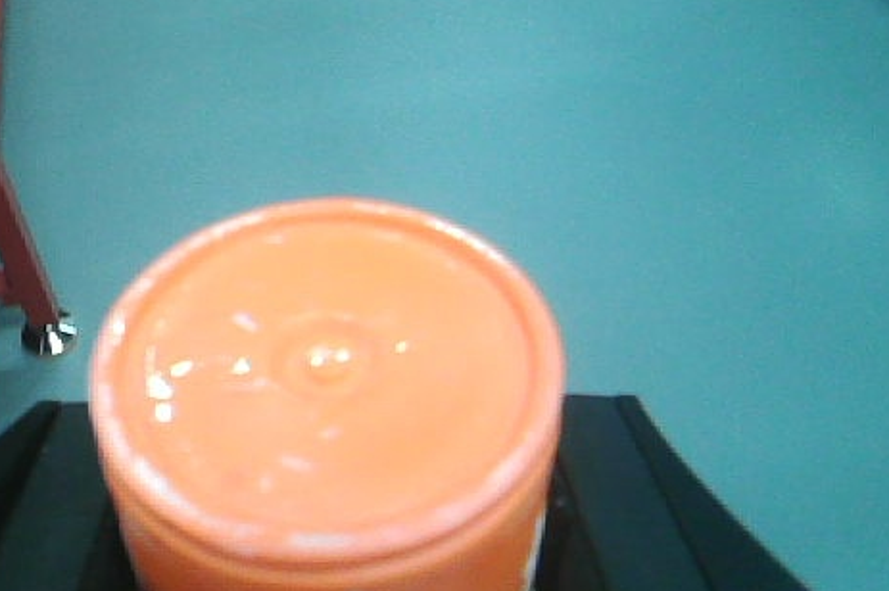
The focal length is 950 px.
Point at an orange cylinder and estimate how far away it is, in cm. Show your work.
Position in the image: (329, 388)
Edges: (98, 446), (557, 446)
Span in pixels = 557 - 98 = 459 px
Real span ≈ 4.8 cm
Distance from the camera = focal length · real span / span in pixels = 950 · 4.8 / 459 = 9.9 cm
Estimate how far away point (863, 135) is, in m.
1.632
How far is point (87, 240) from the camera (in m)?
1.474
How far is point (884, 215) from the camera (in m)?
1.521
